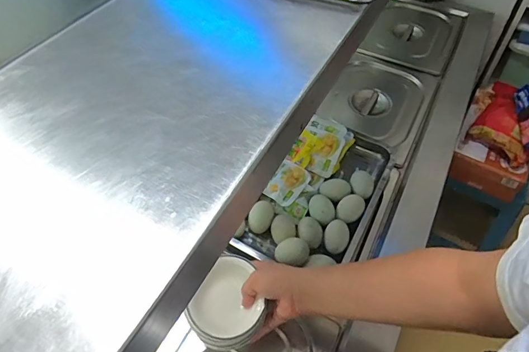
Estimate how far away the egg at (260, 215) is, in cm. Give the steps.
Endpoints: (260, 200), (260, 234)
True span: about 6.3 cm
Span in the image = 234 - 200 = 34 px
Focal length: about 390 px
Depth = focal length * true span / span in the image = 390 * 6.3 / 34 = 72.3 cm
